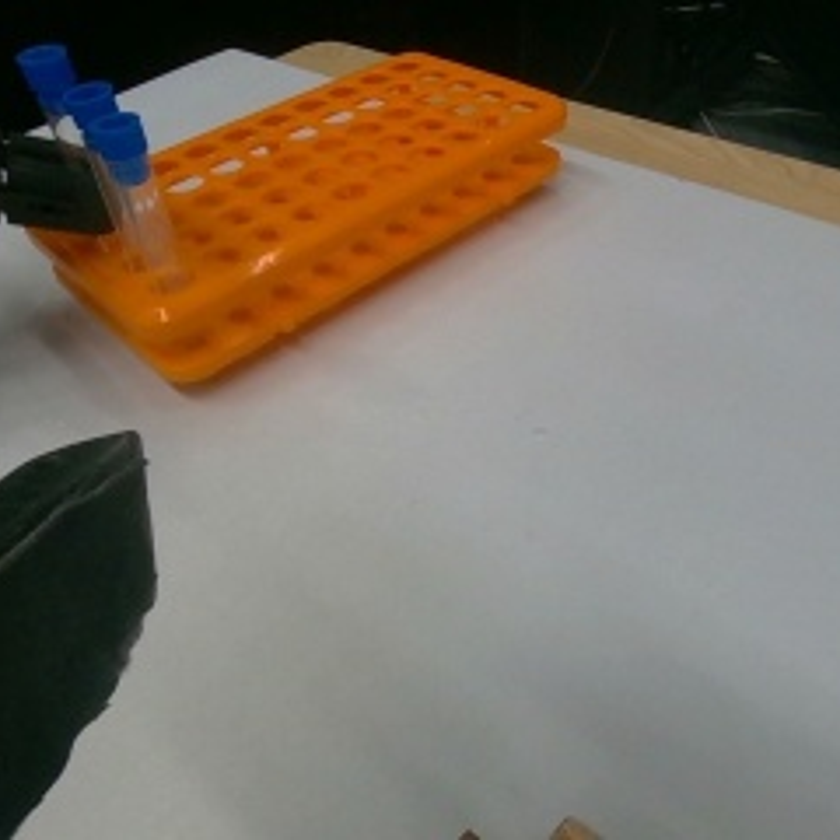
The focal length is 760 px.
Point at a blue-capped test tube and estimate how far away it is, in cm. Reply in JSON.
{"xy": [117, 131], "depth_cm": 24.0}
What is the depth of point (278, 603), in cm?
24.2
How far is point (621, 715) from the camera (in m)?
0.210
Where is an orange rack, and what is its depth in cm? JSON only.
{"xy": [337, 183], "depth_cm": 33.9}
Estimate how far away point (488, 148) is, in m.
0.357
